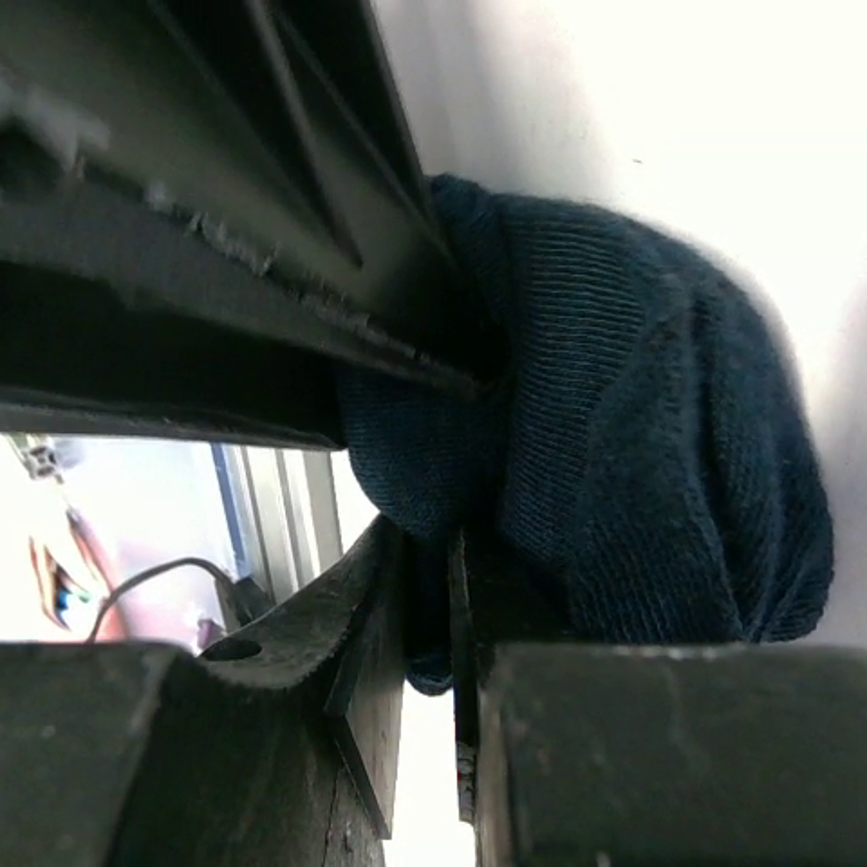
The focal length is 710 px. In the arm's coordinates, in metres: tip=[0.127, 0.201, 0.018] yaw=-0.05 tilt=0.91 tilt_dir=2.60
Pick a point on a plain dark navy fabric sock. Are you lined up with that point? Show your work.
Plain dark navy fabric sock: pixel (642, 459)
Where the gripper would land if lowered vertically: (473, 497)
Gap right in the picture ~ 0.052 m
Gap up in the picture ~ 0.040 m
Picture right, in the arm's axes = (cos(yaw), sin(yaw)) = (cos(-0.05), sin(-0.05)) = (0.999, -0.050)
Picture up, in the arm's axes = (-sin(yaw), cos(yaw)) = (0.050, 0.999)
Move = gap right * picture right + gap up * picture up = 0.052 * (0.999, -0.050) + 0.040 * (0.050, 0.999) = (0.054, 0.037) m
New position = tip + move = (0.127, 0.201) + (0.054, 0.037) = (0.181, 0.238) m
Length of the move = sqrt(0.054**2 + 0.037**2) = 0.065 m
Lined up (within 0.02 m)? 0.065 >= 0.02, so no
